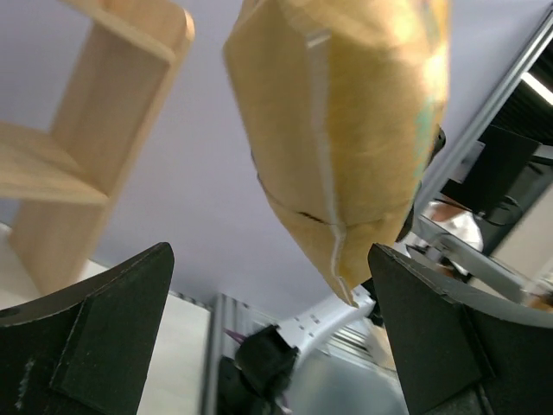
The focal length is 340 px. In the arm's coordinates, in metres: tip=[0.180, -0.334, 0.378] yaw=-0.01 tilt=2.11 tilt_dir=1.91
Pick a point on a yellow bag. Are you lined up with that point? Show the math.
Yellow bag: at (340, 81)
Spot straight below the gripper: (273, 254)
Gap right in the image ≈ -0.016 m (measured in the arm's xy plane; from this camera angle, the point appears right of the landing spot)
Gap up in the image ≈ -0.025 m (measured in the arm's xy plane; from this camera angle, the point appears above the landing spot)
Image right, in the arm's axes = (cos(yaw), sin(yaw)) = (cos(-0.01), sin(-0.01)) = (1.000, -0.010)
Image up, in the arm's axes = (-sin(yaw), cos(yaw)) = (0.010, 1.000)
Move = gap right × image right + gap up × image up = -0.016 × (1.000, -0.010) + (-0.025) × (0.010, 1.000) = (-0.016, -0.025) m
New position = tip + move = (0.180, -0.334) + (-0.016, -0.025) = (0.164, -0.359) m
Distance to move = √((-0.016)² + (-0.025)²) = 0.030 m
Lined up (within 0.02 m)? 0.030 ≥ 0.02, so no
